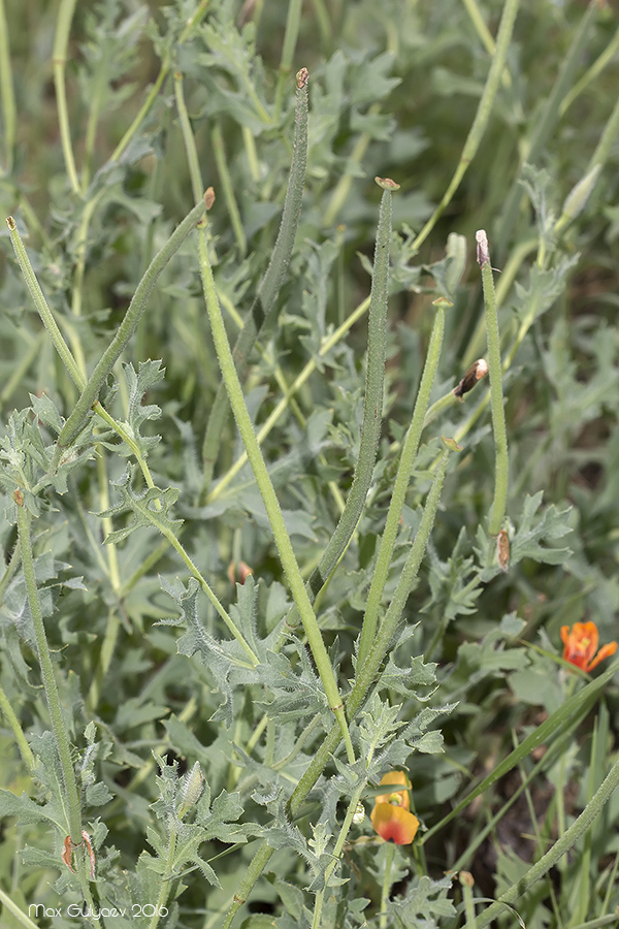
The actual length of the orange flower seen at 395,811 is close to twenty-eight millimetres.
The physical length of the long slender seed pod seen at 267,282 comes to roughly one hundred seventy-three millimetres.
From where the picture was taken, the long slender seed pod seen at 267,282 is about five hundred sixty-two millimetres away.
